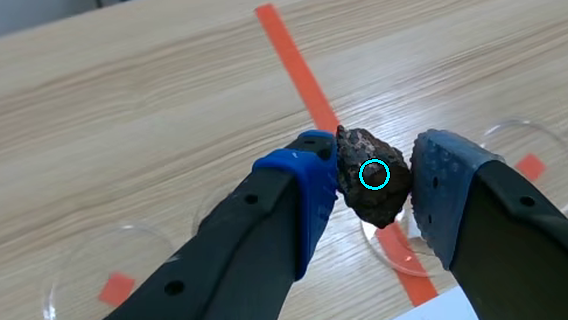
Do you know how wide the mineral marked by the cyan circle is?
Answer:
22 mm
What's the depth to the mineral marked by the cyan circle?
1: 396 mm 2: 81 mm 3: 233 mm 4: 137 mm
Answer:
4: 137 mm
